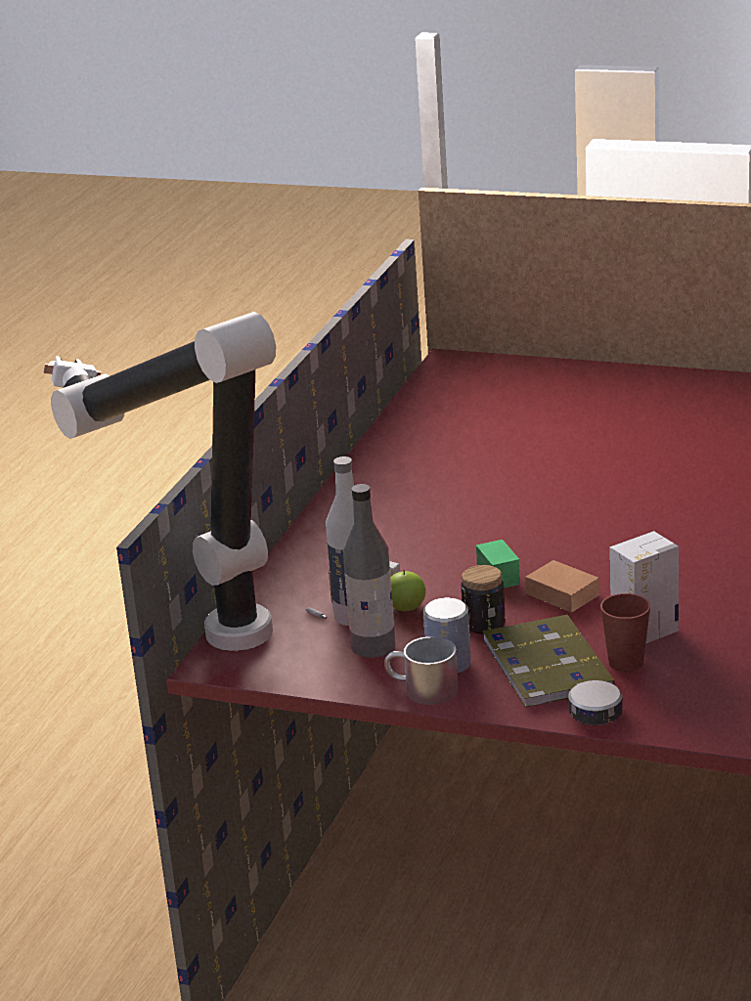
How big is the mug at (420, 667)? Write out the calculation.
Actual size ≈ 11.0 cm
Edges: (419, 638), (423, 703)
Apparent size = √((423 - 419)² + (703 - 638)²) = 65 px
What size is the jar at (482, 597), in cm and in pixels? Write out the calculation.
Actual size ≈ 11.1 cm
Edges: (480, 565), (485, 630)
Apparent size = √((485 - 480)² + (630 - 565)²) = 65 px
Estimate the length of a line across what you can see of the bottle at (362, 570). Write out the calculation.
Actual size ≈ 7.5 cm
Edges: (344, 572), (389, 569)
Apparent size = √((389 - 344)² + (572 - 569)²) = 45 px
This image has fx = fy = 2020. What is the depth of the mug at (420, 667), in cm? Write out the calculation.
Distance = focal length × actual size / apparent size = 2020 × 11.0 / 65 = 341.8 cm
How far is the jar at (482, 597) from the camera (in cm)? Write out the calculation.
Distance = focal length × actual size / apparent size = 2020 × 11.1 / 65 = 345.0 cm
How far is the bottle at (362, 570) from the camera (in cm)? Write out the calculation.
Distance = focal length × actual size / apparent size = 2020 × 7.5 / 45 = 336.7 cm
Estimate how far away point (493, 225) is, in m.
4.377
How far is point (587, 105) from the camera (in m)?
6.039
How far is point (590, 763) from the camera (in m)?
4.465
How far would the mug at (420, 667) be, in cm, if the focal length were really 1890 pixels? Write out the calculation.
Distance = focal length × actual size / apparent size = 1890 × 11.0 / 65 = 319.8 cm
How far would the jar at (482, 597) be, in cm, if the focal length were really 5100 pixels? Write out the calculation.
Distance = focal length × actual size / apparent size = 5100 × 11.1 / 65 = 870.9 cm
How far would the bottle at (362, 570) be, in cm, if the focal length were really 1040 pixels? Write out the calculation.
Distance = focal length × actual size / apparent size = 1040 × 7.5 / 45 = 173.3 cm
